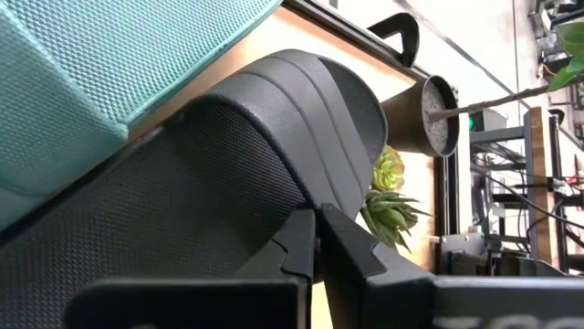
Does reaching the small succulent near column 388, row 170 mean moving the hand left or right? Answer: For the small succulent near column 388, row 170, it's right.
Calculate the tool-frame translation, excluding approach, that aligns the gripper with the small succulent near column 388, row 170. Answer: The gripper should go 10.9 centimetres to the right and 7.7 centimetres down.
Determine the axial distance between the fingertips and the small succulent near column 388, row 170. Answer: It's 25.7 centimetres.
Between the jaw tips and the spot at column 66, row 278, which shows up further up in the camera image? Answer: The jaw tips are further up in the camera image.
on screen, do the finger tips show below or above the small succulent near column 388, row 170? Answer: In the picture, the finger tips are below the small succulent near column 388, row 170.
